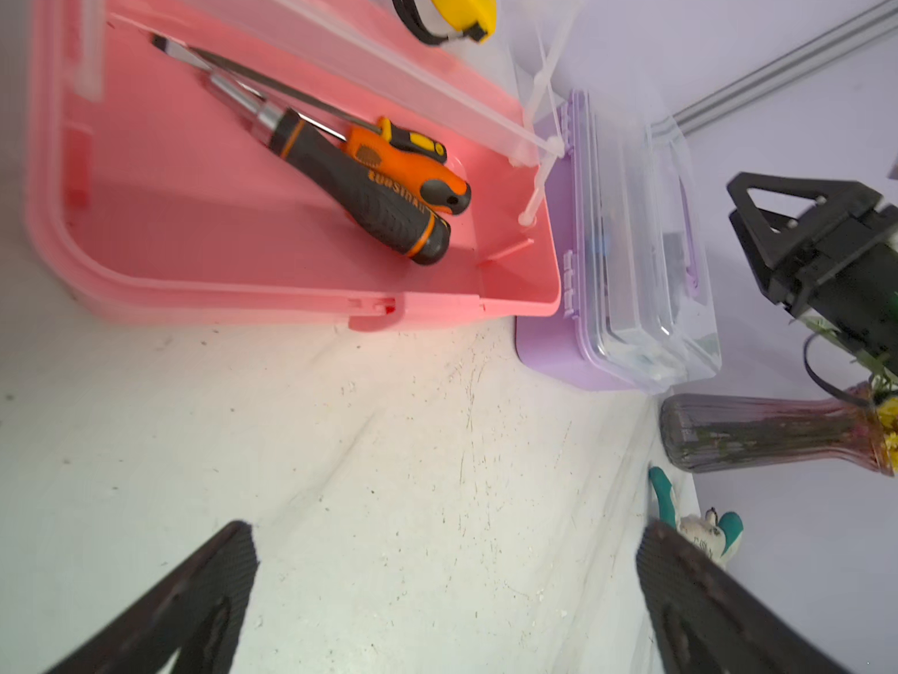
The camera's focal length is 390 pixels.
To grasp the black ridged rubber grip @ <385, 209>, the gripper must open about 1.1in.
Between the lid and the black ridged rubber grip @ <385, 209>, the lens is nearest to the black ridged rubber grip.
